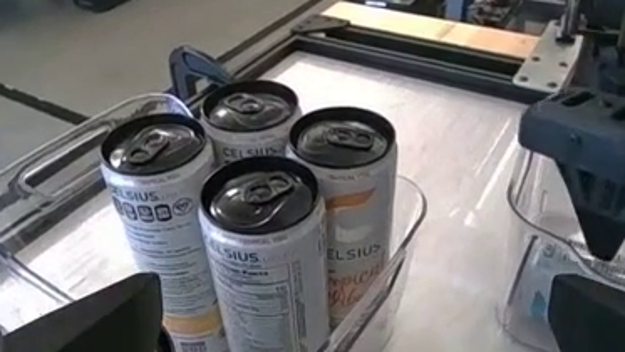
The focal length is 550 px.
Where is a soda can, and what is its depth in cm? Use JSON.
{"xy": [263, 203], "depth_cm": 24.4}
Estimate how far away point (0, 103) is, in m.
2.535
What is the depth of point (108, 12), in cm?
339.3
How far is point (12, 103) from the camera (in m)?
2.534
